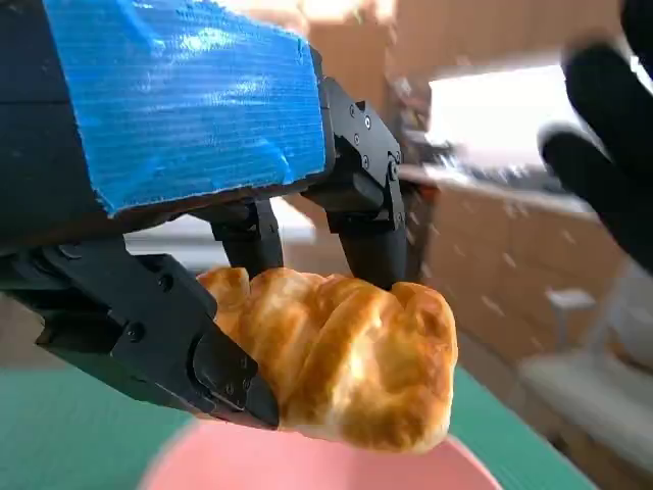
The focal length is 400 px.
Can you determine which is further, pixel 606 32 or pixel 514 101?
pixel 514 101

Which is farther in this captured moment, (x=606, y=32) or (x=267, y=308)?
(x=606, y=32)

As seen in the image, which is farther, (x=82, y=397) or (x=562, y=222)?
(x=562, y=222)

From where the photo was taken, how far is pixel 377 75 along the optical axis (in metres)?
3.37

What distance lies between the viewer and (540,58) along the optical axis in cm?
202.1

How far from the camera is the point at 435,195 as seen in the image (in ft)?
8.22

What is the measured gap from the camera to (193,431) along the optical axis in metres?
0.23

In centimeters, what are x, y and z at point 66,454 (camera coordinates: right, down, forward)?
(-20.9, 16.7, 32.0)

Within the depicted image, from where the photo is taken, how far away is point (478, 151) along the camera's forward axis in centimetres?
265.6

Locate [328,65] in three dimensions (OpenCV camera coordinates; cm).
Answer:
(2.3, -150.6, 330.6)

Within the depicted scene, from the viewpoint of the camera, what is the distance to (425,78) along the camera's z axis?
2.87 meters

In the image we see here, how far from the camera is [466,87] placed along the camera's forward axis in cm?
276.0

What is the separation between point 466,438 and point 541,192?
188.9cm

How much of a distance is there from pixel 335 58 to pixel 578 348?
2.81m

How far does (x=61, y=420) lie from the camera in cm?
35.6

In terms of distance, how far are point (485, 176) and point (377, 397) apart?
2.61m

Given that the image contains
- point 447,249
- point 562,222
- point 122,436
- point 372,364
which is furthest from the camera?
point 447,249

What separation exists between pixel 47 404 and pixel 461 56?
2.79 meters

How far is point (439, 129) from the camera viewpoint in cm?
300.9

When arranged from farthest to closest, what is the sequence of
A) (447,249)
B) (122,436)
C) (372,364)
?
(447,249)
(122,436)
(372,364)

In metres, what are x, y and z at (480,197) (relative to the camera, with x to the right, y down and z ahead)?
(0.840, -0.271, 2.166)

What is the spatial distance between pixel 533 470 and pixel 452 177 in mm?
2285

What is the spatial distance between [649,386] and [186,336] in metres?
1.46
